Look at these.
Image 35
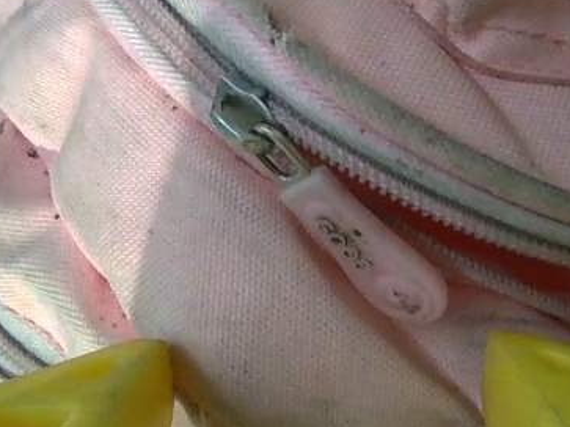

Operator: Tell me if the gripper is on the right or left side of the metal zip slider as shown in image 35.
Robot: Left
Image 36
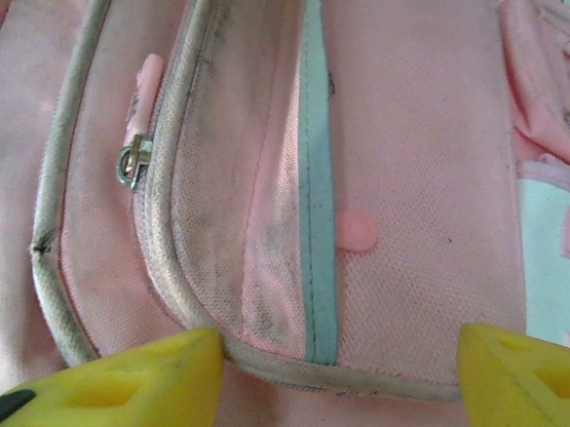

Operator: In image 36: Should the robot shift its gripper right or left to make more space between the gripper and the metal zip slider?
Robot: Right
